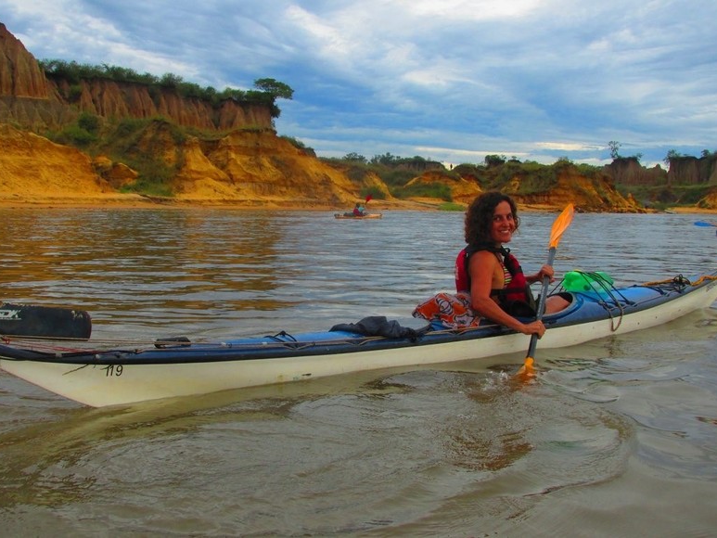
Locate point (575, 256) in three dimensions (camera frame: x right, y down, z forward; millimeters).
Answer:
(4445, -257, 12704)

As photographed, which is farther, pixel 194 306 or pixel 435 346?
pixel 194 306

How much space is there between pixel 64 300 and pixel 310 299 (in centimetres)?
249

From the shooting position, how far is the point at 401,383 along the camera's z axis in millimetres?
3889

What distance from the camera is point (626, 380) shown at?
4160mm

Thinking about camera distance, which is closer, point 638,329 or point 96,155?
point 638,329

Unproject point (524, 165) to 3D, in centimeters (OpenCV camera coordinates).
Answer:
(1524, -950, 5686)

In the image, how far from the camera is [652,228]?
26.9 metres

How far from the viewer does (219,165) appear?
125 ft

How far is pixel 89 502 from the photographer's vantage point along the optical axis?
2280 mm

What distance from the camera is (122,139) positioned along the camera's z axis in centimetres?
3748

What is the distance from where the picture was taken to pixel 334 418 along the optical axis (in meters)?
3.26

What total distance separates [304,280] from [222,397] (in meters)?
4.79

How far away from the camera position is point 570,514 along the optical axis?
2.32 metres

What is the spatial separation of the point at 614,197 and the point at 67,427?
57875 mm

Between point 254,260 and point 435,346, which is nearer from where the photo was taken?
point 435,346

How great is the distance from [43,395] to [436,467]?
2.25m

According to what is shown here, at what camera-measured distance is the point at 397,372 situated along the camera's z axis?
4052mm

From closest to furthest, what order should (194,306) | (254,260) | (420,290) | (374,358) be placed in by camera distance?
(374,358) → (194,306) → (420,290) → (254,260)

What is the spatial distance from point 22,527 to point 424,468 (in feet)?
5.08

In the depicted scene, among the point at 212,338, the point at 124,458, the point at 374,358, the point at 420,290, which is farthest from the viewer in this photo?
the point at 420,290

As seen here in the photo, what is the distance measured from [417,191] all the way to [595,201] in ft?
50.0

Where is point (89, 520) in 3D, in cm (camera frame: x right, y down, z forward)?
(-95, 89, 215)
